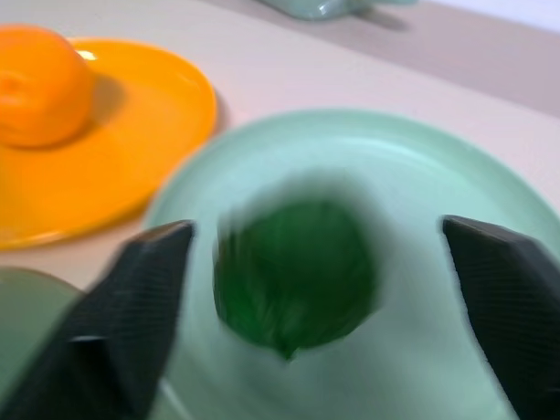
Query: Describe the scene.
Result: A blurry dark green object sits on or just above a pale green plate, between two dark gripper fingers. To the left, an orange plate holds a round orange item, with part of another green dish below it. Part of a pale green object is visible at the top edge.
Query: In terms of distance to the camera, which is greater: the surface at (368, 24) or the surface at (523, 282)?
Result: The surface at (368, 24)
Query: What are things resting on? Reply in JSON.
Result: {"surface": "pale, light-coloured tabletop"}
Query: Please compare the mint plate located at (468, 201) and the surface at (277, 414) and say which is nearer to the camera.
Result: The surface at (277, 414)
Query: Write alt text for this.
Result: A robot gripper over a pale green plate with a blurry dark green object, beside an orange plate holding a round orange item.
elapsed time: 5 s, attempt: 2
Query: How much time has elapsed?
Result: 5 s
